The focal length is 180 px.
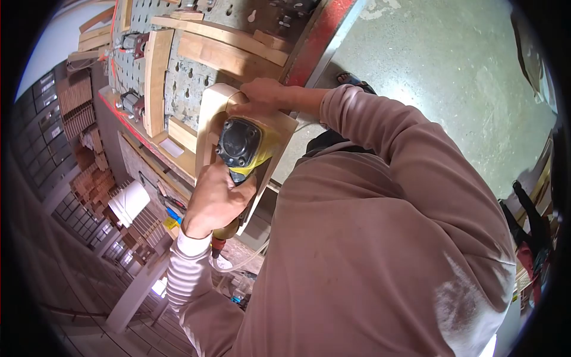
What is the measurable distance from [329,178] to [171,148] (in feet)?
2.473

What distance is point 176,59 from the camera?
20.30 inches

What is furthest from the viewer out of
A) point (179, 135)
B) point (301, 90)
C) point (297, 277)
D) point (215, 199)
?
point (179, 135)

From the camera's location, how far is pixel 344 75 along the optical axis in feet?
3.061

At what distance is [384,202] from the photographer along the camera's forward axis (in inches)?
6.75

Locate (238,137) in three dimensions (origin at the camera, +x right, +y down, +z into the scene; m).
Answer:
(-0.055, -0.043, 0.207)

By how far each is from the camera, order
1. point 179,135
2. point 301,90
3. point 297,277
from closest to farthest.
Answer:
point 297,277 → point 301,90 → point 179,135

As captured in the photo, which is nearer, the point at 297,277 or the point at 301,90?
the point at 297,277

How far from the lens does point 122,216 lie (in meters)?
1.030

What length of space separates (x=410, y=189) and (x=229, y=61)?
1.763 feet

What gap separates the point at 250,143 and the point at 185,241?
16.2 centimetres

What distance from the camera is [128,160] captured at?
1.116m

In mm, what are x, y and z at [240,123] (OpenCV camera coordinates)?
(-52, -59, 205)

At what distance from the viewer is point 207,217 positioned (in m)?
0.216

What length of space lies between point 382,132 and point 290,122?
200 millimetres

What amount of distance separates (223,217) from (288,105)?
20.8 cm

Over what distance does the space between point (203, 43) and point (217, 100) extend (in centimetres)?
27.9

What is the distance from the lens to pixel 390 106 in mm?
208

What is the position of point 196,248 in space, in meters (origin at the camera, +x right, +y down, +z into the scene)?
(-0.131, 0.108, 0.230)

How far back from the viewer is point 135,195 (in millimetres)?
1192

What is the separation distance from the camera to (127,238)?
7.974 metres

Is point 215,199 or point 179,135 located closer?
point 215,199
